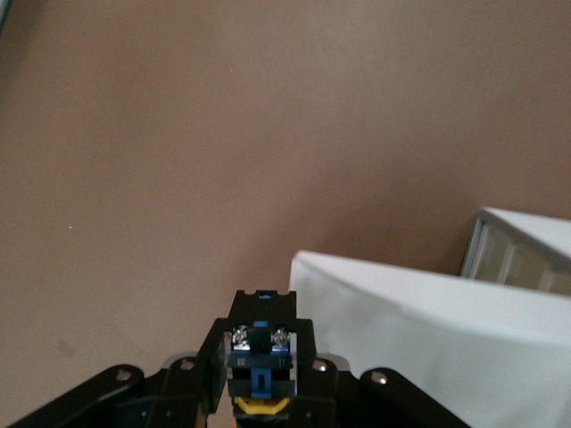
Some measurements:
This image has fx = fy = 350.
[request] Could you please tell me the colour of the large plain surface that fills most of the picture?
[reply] Brownish tan
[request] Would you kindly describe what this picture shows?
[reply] A black gripper with blue and yellow parts is at the bottom edge, in front of a plain brown surface, with a smooth white object at the lower right and part of a white and grey ribbed object behind it.
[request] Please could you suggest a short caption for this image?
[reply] Robot gripper beside a white object
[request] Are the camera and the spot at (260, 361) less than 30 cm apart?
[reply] Yes
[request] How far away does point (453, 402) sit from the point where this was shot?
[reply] 20.5 cm
